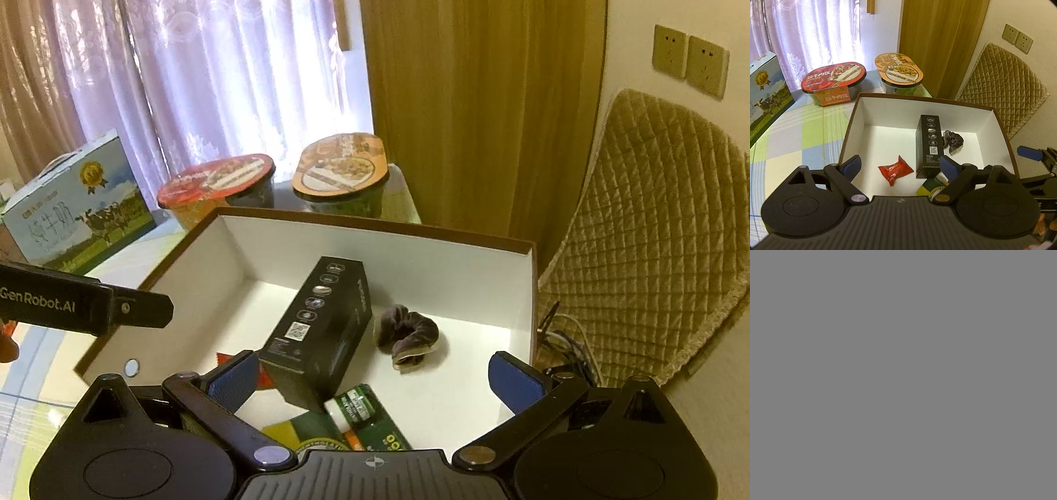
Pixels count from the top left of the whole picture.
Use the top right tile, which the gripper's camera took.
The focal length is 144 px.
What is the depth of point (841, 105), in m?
0.423
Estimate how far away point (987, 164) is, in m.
0.317
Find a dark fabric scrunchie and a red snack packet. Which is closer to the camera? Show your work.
Dark fabric scrunchie: pixel (953, 141), depth: about 33.8 cm
Red snack packet: pixel (896, 170), depth: about 28.7 cm
Comparison: 28.7 < 33.8
Closer to the camera: red snack packet
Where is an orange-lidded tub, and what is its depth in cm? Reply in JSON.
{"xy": [898, 70], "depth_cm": 41.1}
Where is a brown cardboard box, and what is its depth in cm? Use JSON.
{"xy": [1001, 131], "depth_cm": 27.6}
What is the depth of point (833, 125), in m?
0.374
